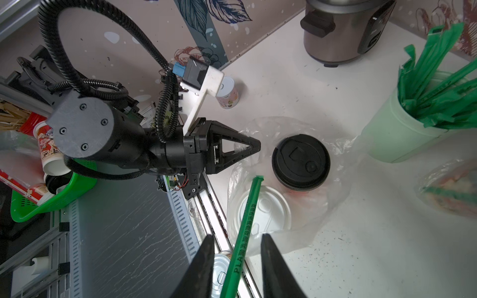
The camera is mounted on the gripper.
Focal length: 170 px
Input: Would you say the green straw seen at (234,271) is less than 3 cm from the gripper's fingertips? True or false?
Output: false
Input: Would you say the black lid seen at (300,158) is less than 30 cm from the gripper's fingertips? True or false?
Output: true
